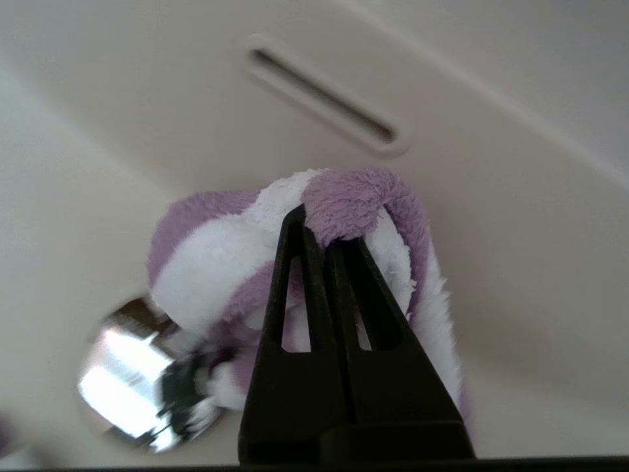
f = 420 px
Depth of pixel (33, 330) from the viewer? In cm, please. Maybe 19.2cm.
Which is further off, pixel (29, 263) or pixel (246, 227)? I think pixel (29, 263).
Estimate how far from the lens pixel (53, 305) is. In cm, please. About 19.8cm from the camera.
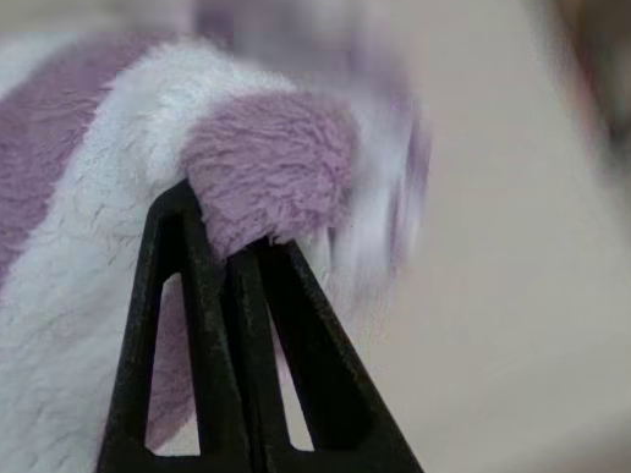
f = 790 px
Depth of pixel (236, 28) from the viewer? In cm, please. Maybe 32.9cm.
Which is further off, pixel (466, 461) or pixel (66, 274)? I think pixel (466, 461).
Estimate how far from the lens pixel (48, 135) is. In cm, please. About 12.8cm from the camera.
